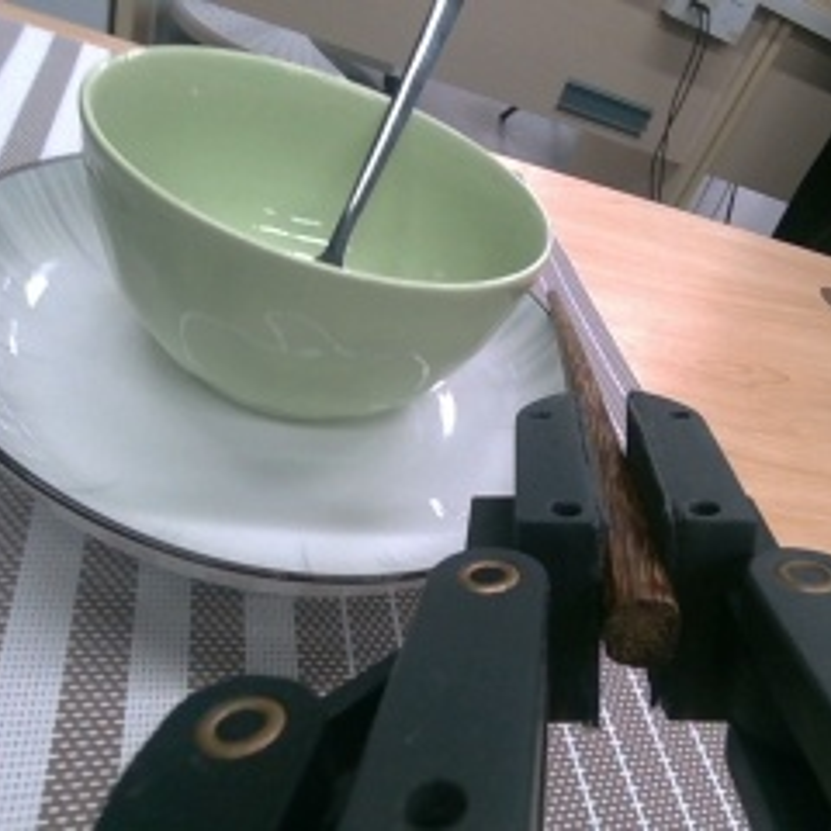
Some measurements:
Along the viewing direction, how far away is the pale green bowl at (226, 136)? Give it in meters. 0.226 m
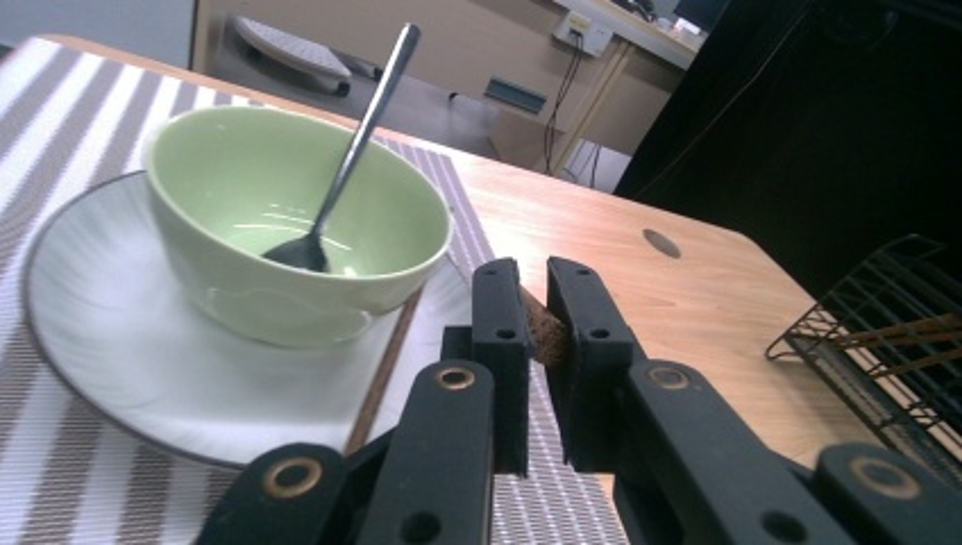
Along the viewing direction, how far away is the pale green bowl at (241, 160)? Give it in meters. 0.229 m
